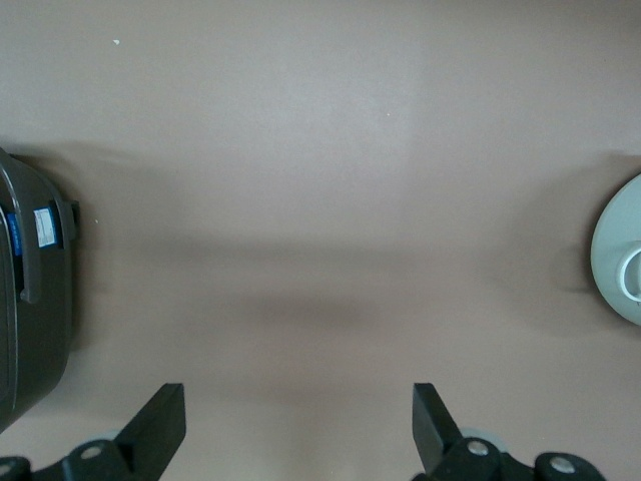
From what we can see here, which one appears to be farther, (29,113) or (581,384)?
(581,384)

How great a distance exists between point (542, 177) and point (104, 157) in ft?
2.035

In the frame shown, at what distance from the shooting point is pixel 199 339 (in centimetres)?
59.0

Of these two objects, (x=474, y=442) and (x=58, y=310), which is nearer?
(x=474, y=442)

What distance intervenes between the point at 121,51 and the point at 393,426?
67.8 centimetres

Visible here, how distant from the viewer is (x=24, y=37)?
20.03 inches

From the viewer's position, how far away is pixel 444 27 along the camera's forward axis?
0.514 metres

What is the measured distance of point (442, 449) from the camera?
0.114 meters

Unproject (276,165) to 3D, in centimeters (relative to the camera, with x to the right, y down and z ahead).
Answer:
(-6.5, -11.1, 54.4)

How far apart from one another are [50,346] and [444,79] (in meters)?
0.631

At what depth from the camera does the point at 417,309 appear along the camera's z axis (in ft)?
1.922

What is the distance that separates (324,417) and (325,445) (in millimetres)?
51

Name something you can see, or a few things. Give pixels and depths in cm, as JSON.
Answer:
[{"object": "cooker", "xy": [31, 301], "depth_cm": 43.6}]

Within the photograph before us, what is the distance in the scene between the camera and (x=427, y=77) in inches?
20.69

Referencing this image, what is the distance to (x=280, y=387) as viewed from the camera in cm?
60.6

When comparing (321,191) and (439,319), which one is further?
(439,319)

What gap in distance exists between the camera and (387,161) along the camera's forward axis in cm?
54.5

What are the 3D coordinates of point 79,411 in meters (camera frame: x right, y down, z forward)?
(-0.386, 0.263, 0.609)
